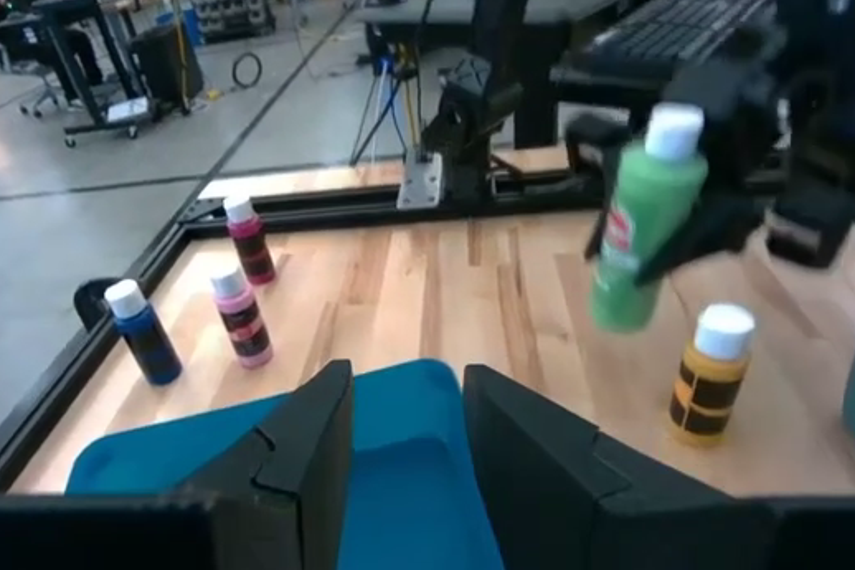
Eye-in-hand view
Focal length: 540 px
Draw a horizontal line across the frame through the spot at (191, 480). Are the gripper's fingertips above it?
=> yes
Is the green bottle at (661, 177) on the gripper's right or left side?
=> right
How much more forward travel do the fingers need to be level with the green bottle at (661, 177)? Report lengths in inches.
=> about 9.2 in
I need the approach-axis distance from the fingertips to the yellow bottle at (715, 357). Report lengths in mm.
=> about 180 mm
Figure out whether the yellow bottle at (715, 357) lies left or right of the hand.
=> right
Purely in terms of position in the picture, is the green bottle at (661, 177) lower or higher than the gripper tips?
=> higher
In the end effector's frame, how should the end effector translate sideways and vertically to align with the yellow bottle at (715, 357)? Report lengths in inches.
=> right: 7.7 in / down: 3.4 in
